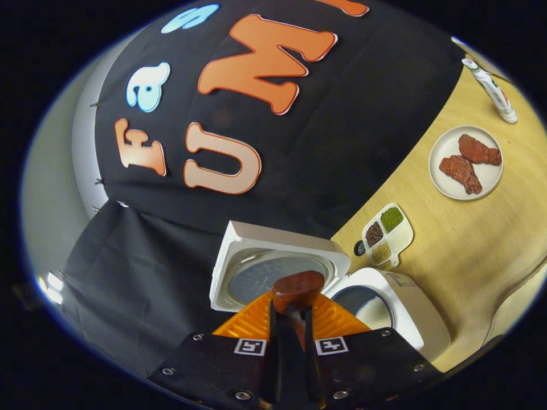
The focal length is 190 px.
Please report the distance between the lens and the spot at (x=358, y=233). [cm] 61.1
Check which of the spot at (x=405, y=218) and the spot at (x=176, y=261) is farther from the camera. spot at (x=176, y=261)
How far apart are the spot at (x=358, y=233) and the spot at (x=405, y=218) in real space, point to point (cm)? 22.8
What depth would a depth sensor at the camera report for the spot at (x=200, y=246) (cm)? 85.6
How far back from the lens is the spot at (x=250, y=96) (cm)? 45.2
